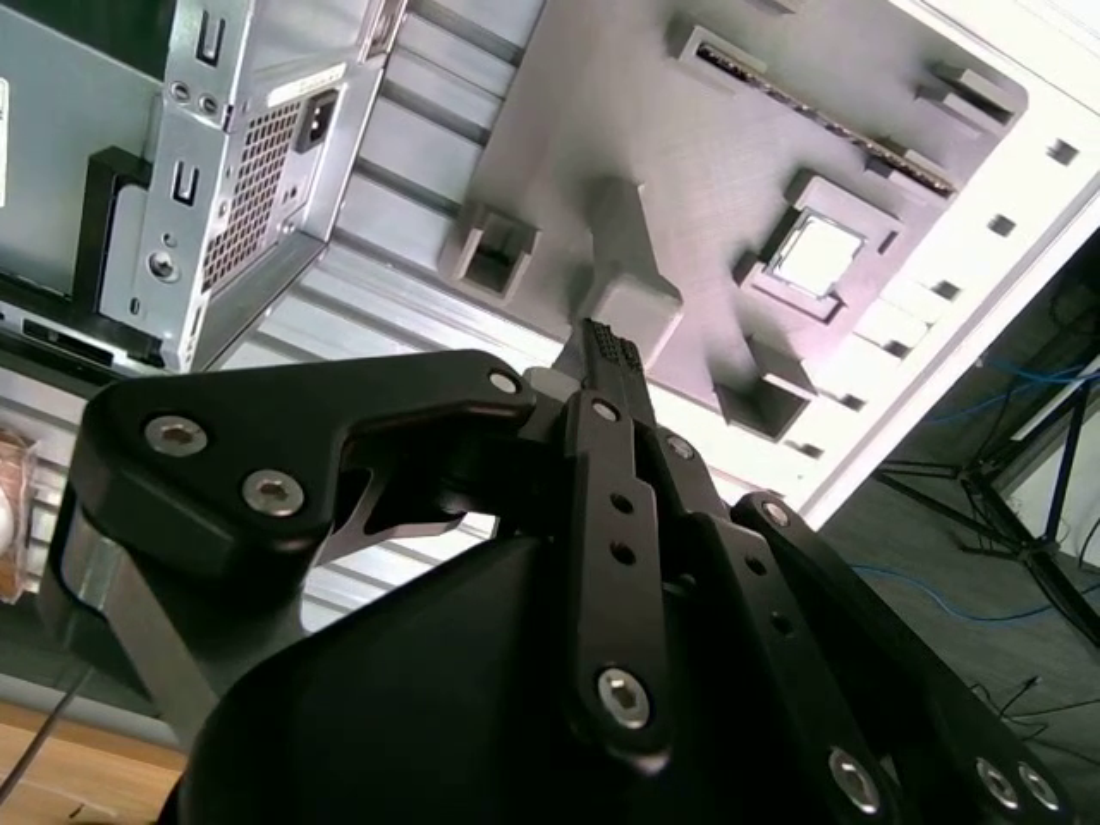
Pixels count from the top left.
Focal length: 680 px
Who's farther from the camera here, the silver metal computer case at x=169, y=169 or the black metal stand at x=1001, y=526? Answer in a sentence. That's the black metal stand.
